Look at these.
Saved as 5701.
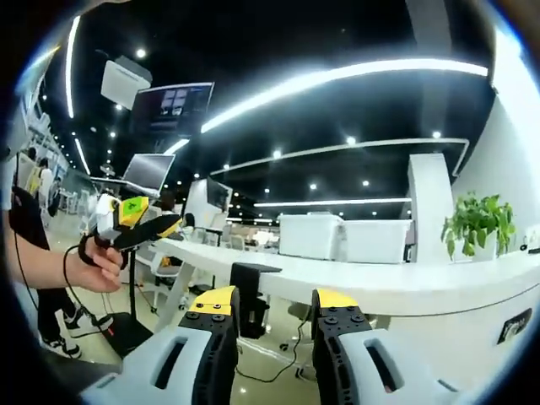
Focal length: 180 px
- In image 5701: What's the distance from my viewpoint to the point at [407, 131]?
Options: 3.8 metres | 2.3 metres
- 2.3 metres
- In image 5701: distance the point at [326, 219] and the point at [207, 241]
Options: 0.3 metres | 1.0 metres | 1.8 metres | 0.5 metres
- 1.8 metres
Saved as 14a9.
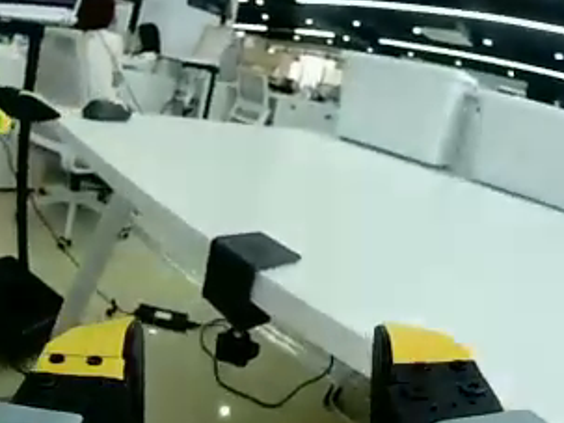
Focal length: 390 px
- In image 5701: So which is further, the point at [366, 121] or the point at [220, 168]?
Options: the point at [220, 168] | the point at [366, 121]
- the point at [220, 168]
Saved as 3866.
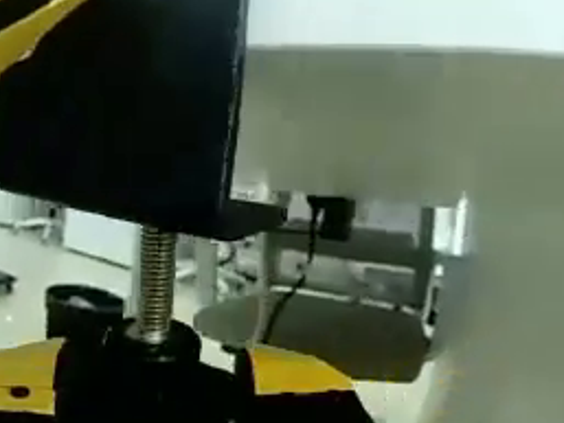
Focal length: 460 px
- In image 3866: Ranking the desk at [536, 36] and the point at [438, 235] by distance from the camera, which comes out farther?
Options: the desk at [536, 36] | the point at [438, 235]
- the point at [438, 235]
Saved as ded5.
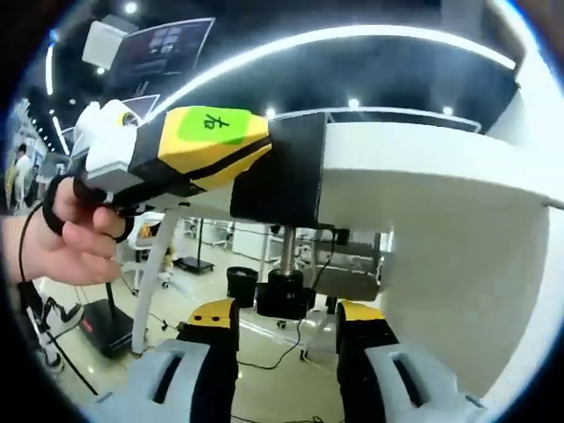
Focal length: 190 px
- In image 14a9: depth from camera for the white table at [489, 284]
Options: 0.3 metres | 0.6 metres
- 0.3 metres
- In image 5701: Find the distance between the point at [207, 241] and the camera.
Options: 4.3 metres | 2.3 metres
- 2.3 metres
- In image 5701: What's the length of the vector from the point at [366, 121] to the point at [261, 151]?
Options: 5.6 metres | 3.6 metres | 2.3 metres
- 2.3 metres
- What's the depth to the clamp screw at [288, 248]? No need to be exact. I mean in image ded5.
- 0.1 metres
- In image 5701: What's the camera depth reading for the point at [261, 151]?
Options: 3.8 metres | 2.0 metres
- 3.8 metres
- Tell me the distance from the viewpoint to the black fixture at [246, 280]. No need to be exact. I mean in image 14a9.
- 0.3 metres
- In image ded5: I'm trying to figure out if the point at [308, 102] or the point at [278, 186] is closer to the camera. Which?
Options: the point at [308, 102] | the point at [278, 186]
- the point at [278, 186]
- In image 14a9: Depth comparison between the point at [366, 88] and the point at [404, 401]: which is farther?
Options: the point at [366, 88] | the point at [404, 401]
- the point at [366, 88]
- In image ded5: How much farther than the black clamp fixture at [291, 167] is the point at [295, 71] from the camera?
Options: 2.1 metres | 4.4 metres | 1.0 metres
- 2.1 metres
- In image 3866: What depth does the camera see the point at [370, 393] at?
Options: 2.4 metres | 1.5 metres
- 1.5 metres
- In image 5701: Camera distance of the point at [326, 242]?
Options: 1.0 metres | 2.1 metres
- 1.0 metres
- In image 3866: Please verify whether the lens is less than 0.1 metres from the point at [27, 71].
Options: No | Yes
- Yes
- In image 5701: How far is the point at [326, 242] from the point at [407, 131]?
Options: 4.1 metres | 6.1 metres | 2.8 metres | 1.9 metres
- 2.8 metres
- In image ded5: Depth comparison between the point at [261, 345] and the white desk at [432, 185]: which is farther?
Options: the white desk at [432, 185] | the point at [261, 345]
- the point at [261, 345]
